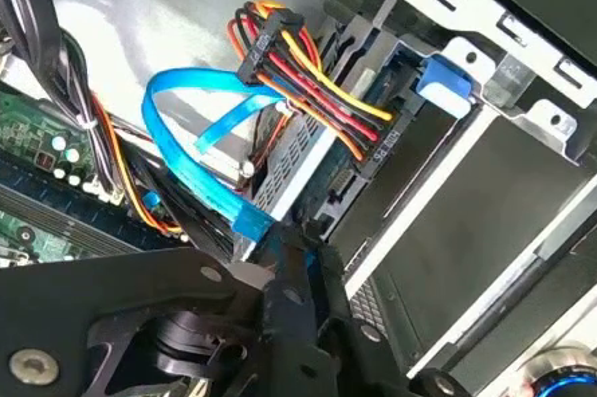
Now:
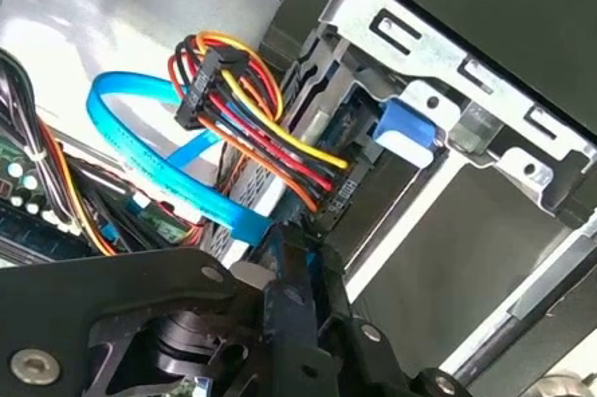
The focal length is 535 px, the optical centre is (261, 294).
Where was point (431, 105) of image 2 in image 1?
[469, 60]
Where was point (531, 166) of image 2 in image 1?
[557, 117]
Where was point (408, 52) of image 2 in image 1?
[454, 9]
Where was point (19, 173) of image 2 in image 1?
[62, 146]
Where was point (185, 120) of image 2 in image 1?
[246, 76]
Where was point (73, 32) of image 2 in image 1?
[114, 13]
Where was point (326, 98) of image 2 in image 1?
[369, 60]
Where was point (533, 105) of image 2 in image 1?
[562, 56]
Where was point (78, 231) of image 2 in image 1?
[118, 200]
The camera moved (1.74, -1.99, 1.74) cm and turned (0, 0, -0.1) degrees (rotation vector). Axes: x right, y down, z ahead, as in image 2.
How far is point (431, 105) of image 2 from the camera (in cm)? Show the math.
Same point in image 1: (469, 60)
Lens distortion: small
Corrected for the turn = (469, 60) rotated by (0, 0, 0.1) degrees = (469, 60)
Shift in y = 60 - 105 = -45 px
Pixels from centre = 60 - 294 = -234 px
Depth = (focal length * move down - pixels from centre * move ahead) / shift = (535 * (-1.99) - (-234) * 1.74) / (-45) = (-1064.65 - (-407.16)) / (-45) = -657.49 / (-45) = 14.6 cm
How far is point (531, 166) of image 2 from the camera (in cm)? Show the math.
Same point in image 1: (557, 117)
Lens distortion: small
Corrected for the turn = (557, 117) rotated by (0, 0, 0.1) degrees = (557, 118)
Shift in y = 118 - 166 = -48 px
Pixels from centre = 118 - 294 = -176 px
Depth = (focal length * move down - pixels from centre * move ahead) / shift = (535 * (-1.99) - (-176) * 1.74) / (-48) = (-1064.65 - (-306.24)) / (-48) = -758.41 / (-48) = 15.8 cm
